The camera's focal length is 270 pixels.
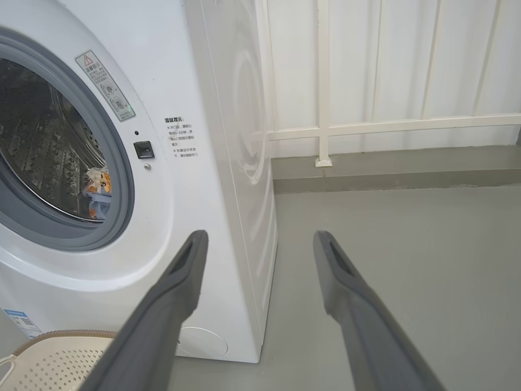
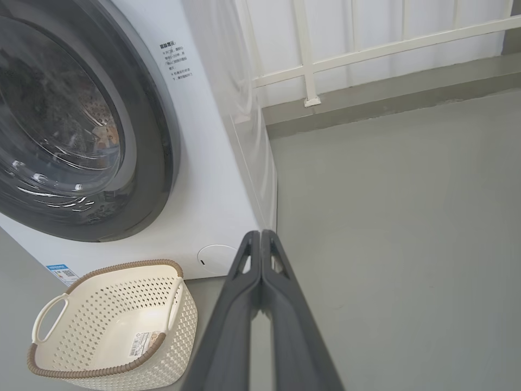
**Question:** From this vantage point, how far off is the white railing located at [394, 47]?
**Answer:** Around 102.9 cm

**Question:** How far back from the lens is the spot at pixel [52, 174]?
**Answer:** Around 49.6 cm

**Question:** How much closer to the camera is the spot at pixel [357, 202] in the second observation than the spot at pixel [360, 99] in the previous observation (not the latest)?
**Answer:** 29.4 cm

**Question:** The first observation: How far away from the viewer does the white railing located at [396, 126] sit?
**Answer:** Around 104.2 cm

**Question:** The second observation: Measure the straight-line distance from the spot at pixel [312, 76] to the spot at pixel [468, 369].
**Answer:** Around 101.7 cm

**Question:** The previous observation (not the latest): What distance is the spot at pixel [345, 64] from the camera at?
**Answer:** Around 96.1 cm

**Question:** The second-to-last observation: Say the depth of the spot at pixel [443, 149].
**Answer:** Around 114.6 cm

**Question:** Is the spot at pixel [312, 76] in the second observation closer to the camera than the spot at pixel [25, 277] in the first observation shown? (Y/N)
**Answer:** N

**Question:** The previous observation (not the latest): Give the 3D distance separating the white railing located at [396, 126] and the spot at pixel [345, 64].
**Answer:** Around 31.1 cm

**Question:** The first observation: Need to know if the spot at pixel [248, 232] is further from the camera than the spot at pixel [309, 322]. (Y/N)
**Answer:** N

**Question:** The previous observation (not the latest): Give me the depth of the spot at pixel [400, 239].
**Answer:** Around 80.3 cm

